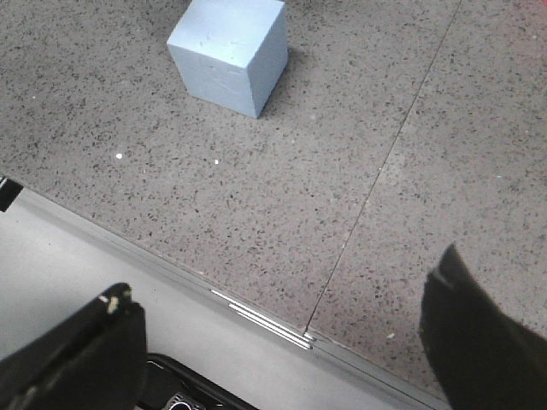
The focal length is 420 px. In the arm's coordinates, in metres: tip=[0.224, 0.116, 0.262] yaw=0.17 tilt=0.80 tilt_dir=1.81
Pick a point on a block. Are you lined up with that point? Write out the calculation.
Block: pixel (226, 44)
Spot straight below the gripper: (314, 385)
Gap right in the picture ≈ -0.037 m
Gap up in the picture ≈ 0.183 m
Picture right, in the arm's axes = (cos(yaw), sin(yaw)) = (cos(0.17), sin(0.17)) = (0.986, 0.169)
Picture up, in the arm's axes = (-sin(yaw), cos(yaw)) = (-0.169, 0.986)
Move = gap right × picture right + gap up × picture up = -0.037 × (0.986, 0.169) + 0.183 × (-0.169, 0.986) = (-0.067, 0.174) m
Target = tip + move = (0.224, 0.116) + (-0.067, 0.174) = (0.157, 0.290) m
Distance to move = √((-0.067)² + 0.174²) = 0.186 m
Lined up (within 0.02 m)? 0.186 ≥ 0.02, so no
